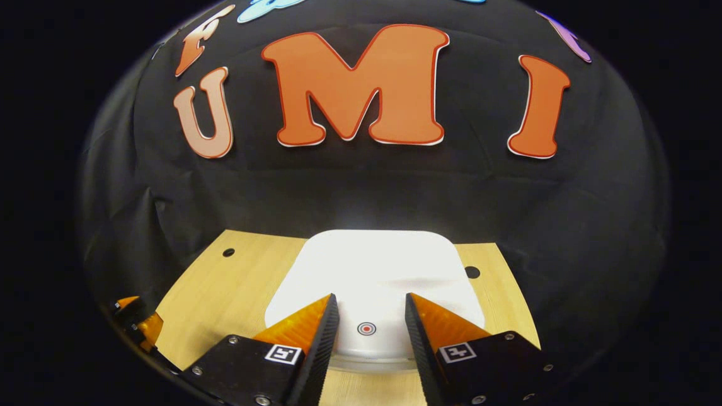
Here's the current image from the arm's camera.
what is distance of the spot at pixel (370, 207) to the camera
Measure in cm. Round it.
50
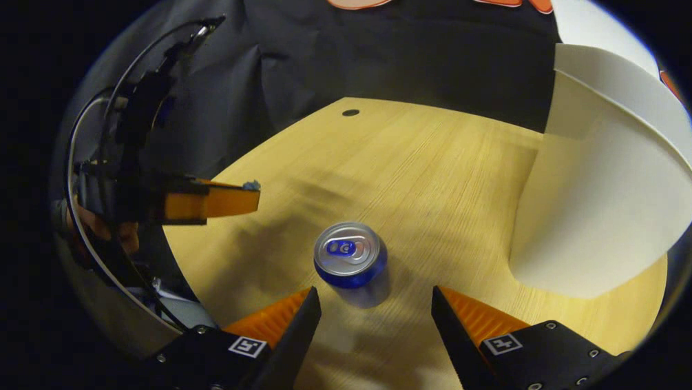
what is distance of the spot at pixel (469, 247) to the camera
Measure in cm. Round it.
26
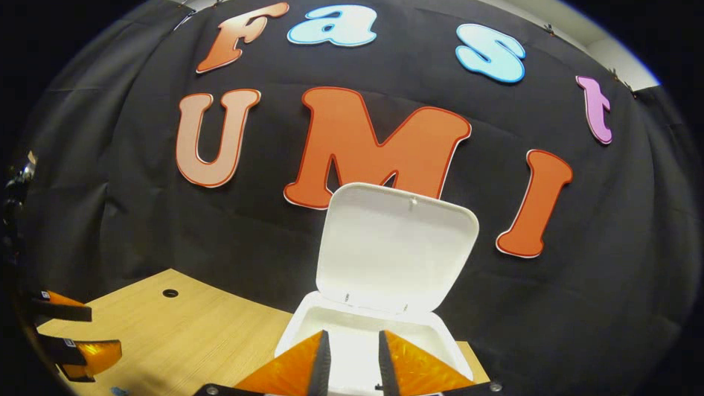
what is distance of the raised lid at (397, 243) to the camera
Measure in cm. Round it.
28
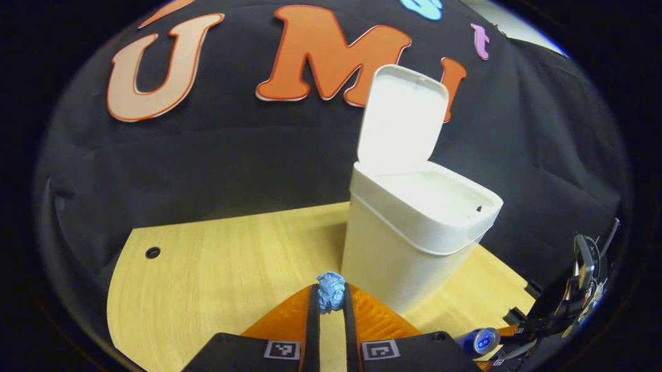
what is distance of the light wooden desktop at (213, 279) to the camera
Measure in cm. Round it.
33
